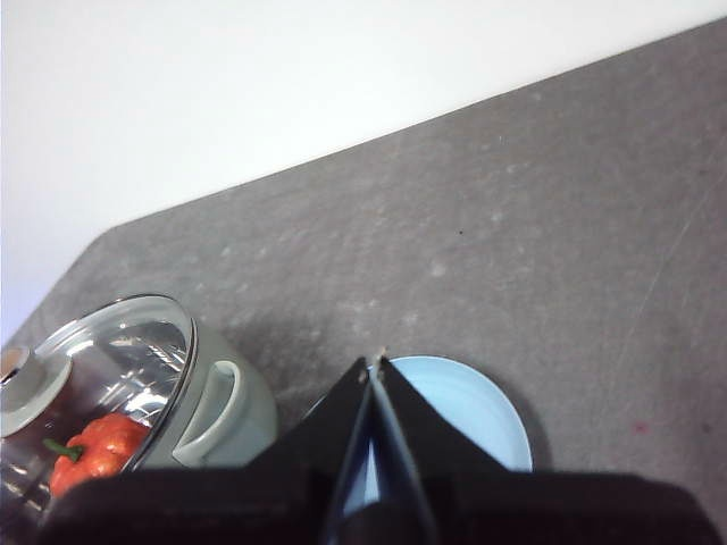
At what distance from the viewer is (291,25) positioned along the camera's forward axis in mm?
708

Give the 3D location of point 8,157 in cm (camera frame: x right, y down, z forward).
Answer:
(-67.2, -21.0, 94.7)

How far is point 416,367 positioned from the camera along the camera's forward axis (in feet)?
1.382

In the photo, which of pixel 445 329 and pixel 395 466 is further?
pixel 445 329

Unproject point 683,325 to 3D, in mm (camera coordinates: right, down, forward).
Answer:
(222, 39, 368)

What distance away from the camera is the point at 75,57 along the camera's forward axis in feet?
2.591

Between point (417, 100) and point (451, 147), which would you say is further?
point (417, 100)

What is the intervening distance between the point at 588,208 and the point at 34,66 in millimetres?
850

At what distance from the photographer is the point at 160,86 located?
806 mm

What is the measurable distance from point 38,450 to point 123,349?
105 mm

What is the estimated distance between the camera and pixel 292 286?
2.025ft

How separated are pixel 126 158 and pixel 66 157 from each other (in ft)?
0.385

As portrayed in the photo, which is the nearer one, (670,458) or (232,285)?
(670,458)

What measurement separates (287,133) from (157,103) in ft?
0.703

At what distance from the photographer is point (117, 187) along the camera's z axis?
0.968m

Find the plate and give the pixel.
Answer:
(466, 420)

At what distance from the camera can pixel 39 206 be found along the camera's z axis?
103.0 cm

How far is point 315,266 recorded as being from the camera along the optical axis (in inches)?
24.66
